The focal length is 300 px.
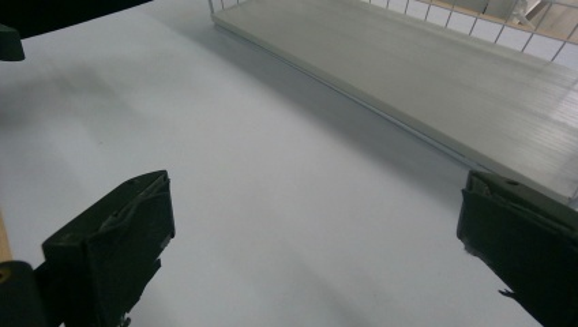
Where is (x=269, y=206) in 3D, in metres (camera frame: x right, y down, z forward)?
(-0.013, 0.029, 0.202)

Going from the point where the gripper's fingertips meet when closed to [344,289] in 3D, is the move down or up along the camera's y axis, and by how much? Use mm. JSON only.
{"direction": "down", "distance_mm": 64}

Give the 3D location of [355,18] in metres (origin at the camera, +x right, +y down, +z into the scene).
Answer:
(0.077, -0.168, 0.343)

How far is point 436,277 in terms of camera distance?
166 millimetres

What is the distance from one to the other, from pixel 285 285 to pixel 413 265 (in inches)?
2.95

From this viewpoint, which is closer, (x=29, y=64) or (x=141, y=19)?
(x=29, y=64)

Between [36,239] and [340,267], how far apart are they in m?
0.199

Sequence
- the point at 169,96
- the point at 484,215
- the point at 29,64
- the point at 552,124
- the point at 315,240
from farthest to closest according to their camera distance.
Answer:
the point at 29,64 → the point at 169,96 → the point at 552,124 → the point at 315,240 → the point at 484,215

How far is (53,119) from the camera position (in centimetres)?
27.3

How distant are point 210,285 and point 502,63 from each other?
307mm

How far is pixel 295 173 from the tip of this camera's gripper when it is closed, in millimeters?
106

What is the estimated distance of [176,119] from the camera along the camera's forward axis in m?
0.266

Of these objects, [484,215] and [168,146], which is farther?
[168,146]

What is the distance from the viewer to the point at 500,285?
0.161 meters

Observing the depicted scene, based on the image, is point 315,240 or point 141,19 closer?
point 315,240

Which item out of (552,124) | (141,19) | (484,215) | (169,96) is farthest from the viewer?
(141,19)

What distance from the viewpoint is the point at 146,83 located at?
11.93 inches

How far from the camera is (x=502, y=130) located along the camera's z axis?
21.6 centimetres

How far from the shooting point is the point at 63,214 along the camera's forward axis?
0.674 feet

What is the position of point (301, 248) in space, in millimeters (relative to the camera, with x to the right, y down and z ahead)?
(8, 52, 181)

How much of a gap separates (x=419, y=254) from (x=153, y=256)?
0.153 meters

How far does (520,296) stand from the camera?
0.071m

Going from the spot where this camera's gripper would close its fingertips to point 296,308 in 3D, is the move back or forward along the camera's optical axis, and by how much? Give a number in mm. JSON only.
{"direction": "forward", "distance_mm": 47}

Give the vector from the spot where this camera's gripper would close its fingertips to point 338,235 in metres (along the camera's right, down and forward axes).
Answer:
(0.023, 0.038, 0.073)

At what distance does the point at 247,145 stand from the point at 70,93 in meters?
0.205

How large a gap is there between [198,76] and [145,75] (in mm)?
59

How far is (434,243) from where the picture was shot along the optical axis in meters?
0.178
